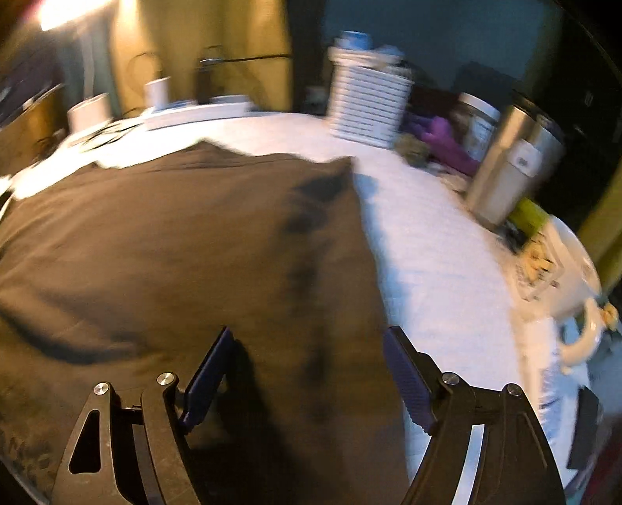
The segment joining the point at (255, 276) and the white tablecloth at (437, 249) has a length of sixteen centimetres.
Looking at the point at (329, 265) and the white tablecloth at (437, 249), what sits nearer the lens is the point at (329, 265).
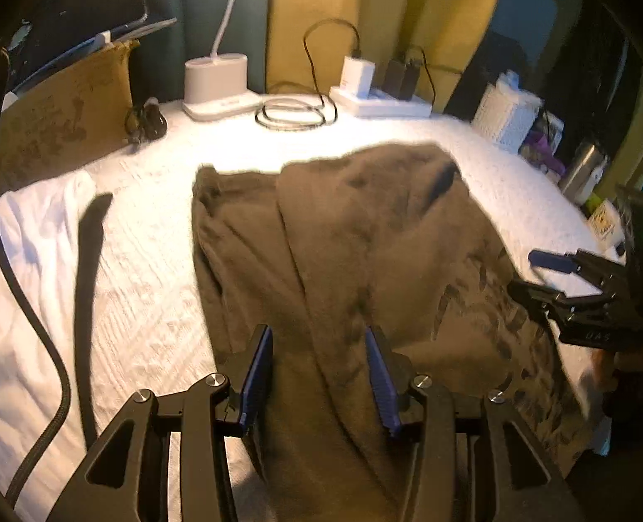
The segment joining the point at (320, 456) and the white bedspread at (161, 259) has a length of fifteen centimetres.
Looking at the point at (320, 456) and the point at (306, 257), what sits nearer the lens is the point at (320, 456).
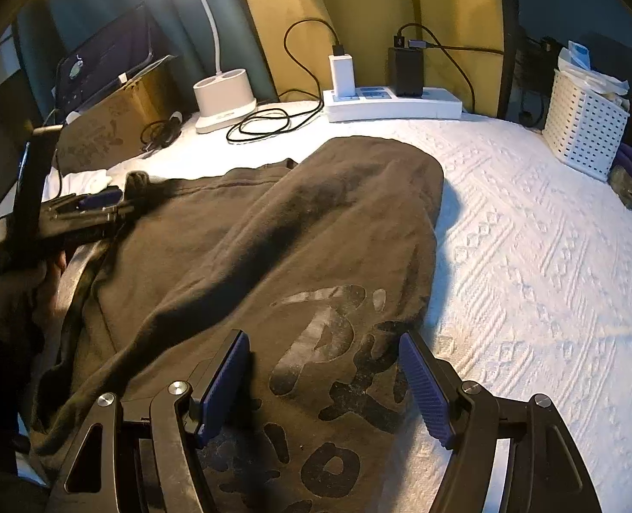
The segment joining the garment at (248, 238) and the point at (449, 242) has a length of thirteen centimetres.
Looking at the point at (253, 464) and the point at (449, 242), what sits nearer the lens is the point at (253, 464).
